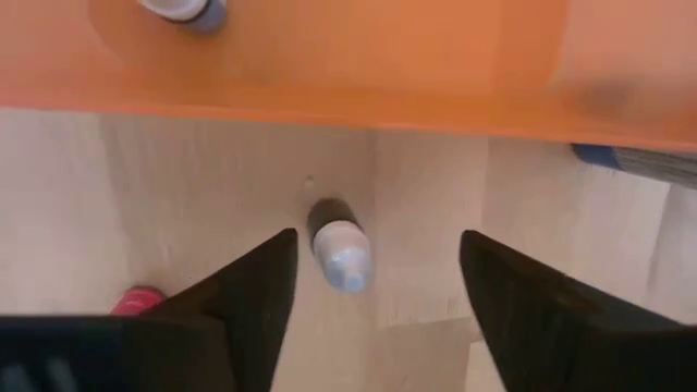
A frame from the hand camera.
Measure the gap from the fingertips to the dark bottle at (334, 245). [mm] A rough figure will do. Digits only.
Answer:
16
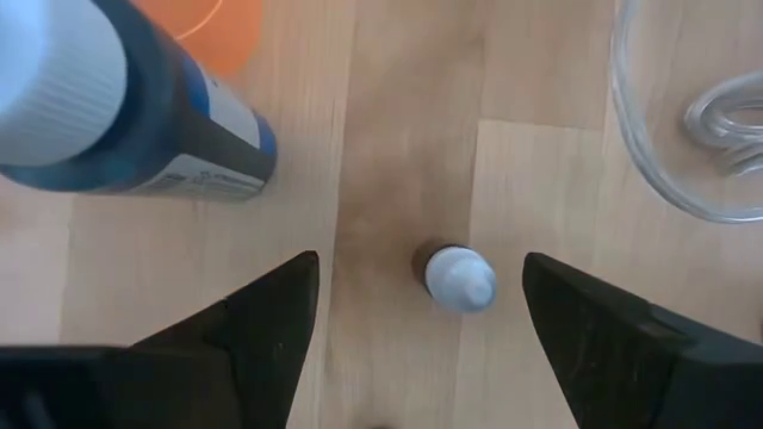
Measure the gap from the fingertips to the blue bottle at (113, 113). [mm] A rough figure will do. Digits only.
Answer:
80
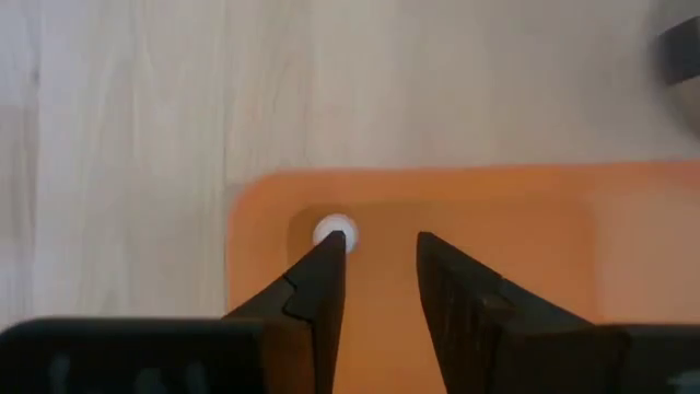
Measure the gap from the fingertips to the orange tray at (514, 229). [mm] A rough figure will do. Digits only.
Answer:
113
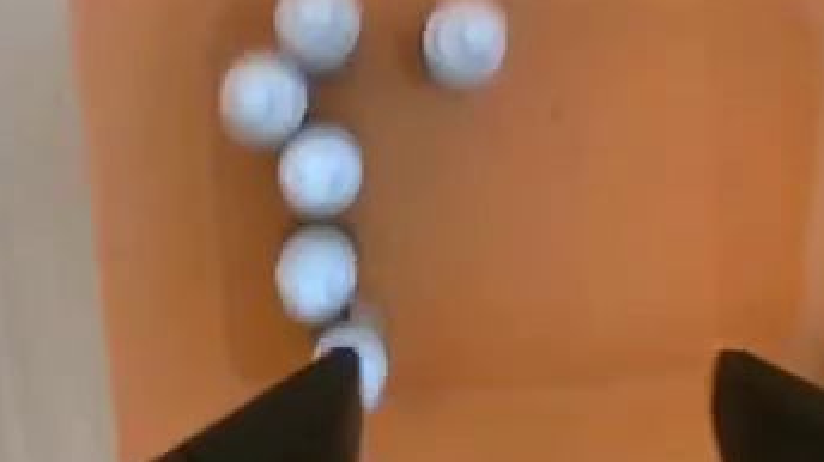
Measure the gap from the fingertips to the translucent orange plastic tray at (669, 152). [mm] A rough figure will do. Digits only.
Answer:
124
